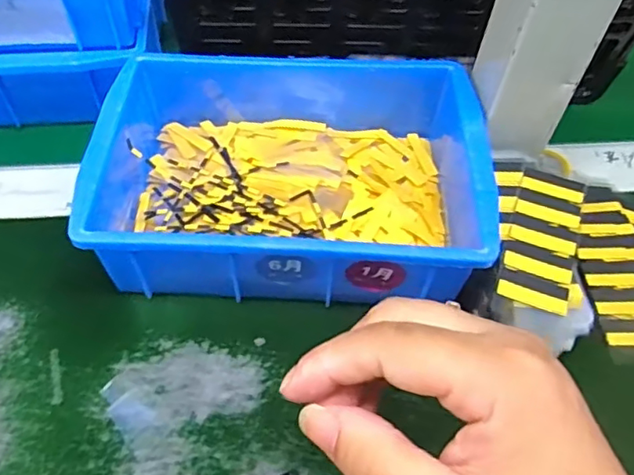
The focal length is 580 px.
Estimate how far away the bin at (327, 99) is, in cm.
32.4
